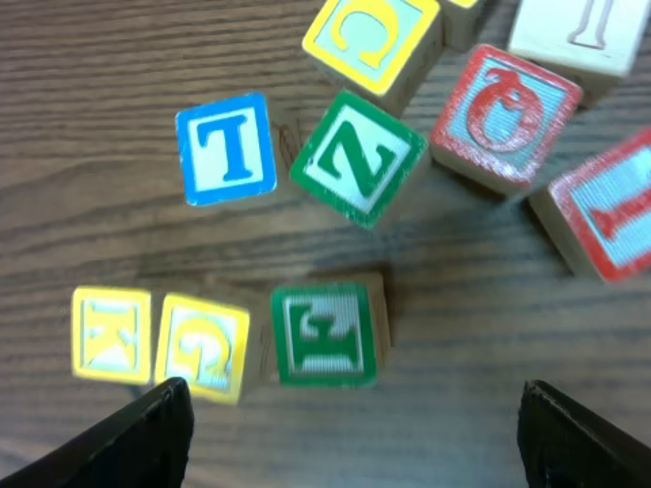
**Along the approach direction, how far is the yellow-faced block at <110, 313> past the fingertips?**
about 47mm

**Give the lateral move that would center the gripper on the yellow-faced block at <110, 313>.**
left by 78mm

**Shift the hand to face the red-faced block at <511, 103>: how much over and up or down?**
right by 41mm, up by 56mm

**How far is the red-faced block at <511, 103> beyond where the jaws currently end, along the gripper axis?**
about 48mm

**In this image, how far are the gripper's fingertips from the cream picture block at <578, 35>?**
about 105mm

